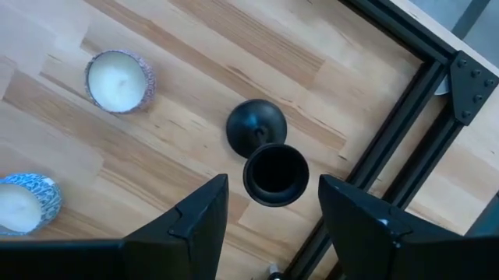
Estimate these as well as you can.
- Given the gripper's current pointing direction, how far ahead of the fingertips is the candle stick holder near <265, 159>? Measure in millimetres. Roughly is fine.
- The gripper's remaining advance to be level with the candle stick holder near <265, 159> is 24 millimetres.
- Sideways and up-down adjustment to point the claw at the candle stick holder near <265, 159>? Measure in millimetres. Roughly is fine.
- In the wrist camera view, aligning the jaws with the candle stick holder near <265, 159> takes a move of 5 millimetres left and 0 millimetres up.
